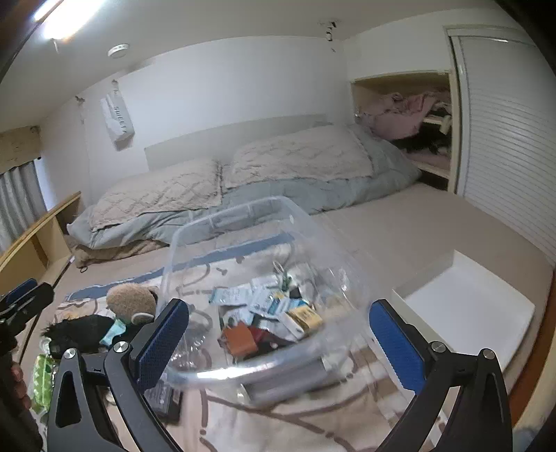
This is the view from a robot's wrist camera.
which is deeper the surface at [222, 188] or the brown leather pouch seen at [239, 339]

The surface at [222, 188].

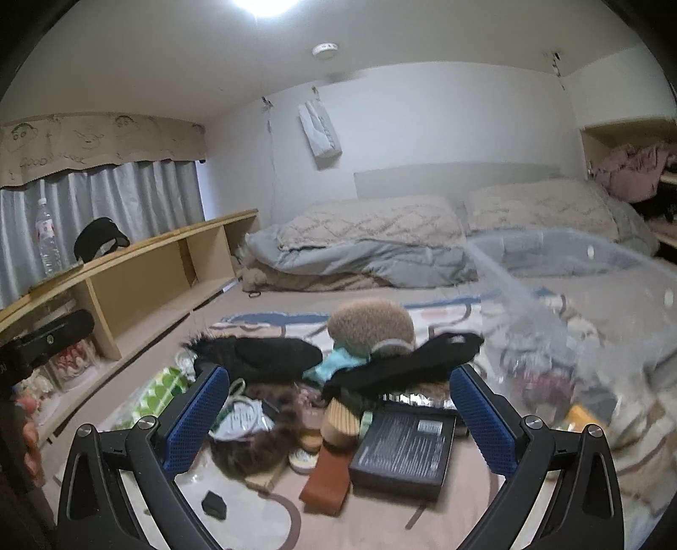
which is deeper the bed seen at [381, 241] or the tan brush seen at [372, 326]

The bed.

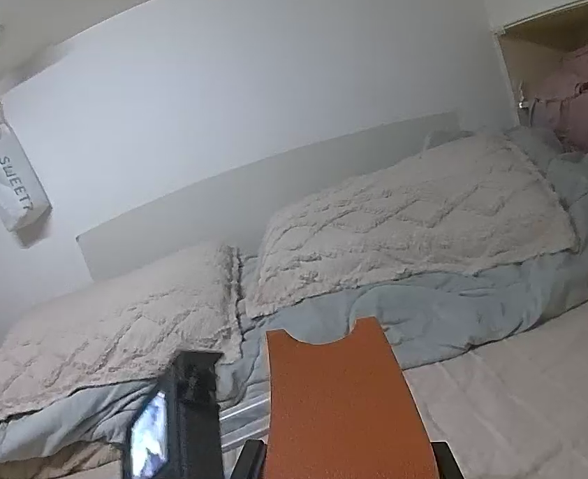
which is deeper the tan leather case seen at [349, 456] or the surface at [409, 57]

The surface at [409, 57].

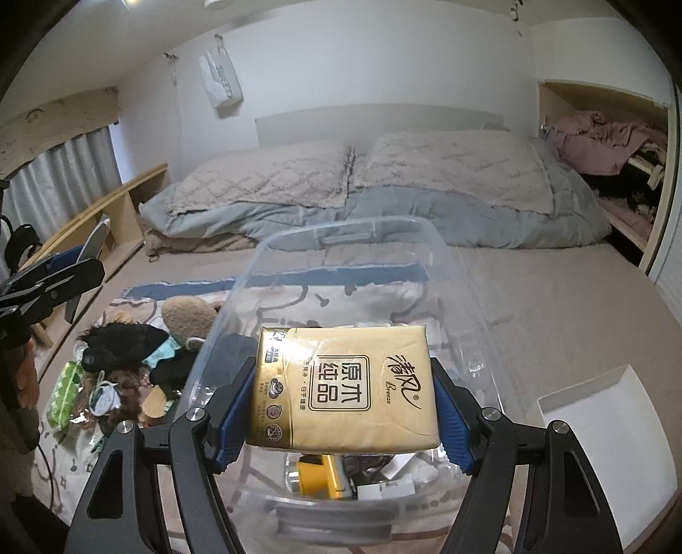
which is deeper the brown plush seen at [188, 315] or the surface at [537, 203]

The surface at [537, 203].

